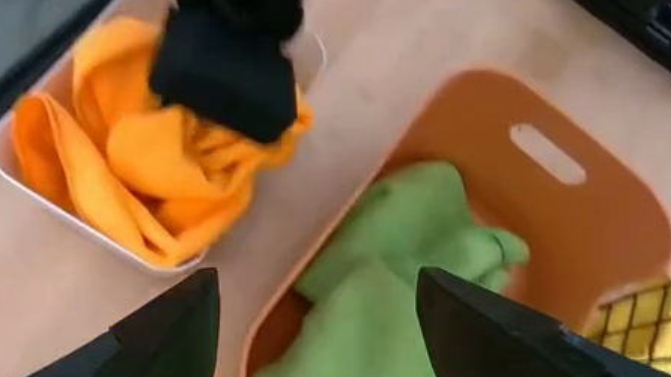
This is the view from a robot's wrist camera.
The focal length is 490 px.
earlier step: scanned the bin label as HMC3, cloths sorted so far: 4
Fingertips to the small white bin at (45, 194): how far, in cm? Roughly 22.5 centimeters
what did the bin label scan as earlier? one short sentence the bin label scanned as HMC3.
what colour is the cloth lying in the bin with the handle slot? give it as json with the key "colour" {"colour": "green"}
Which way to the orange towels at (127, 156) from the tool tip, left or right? Left
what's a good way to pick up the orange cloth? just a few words pinch a fold and lift
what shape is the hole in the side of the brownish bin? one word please oval
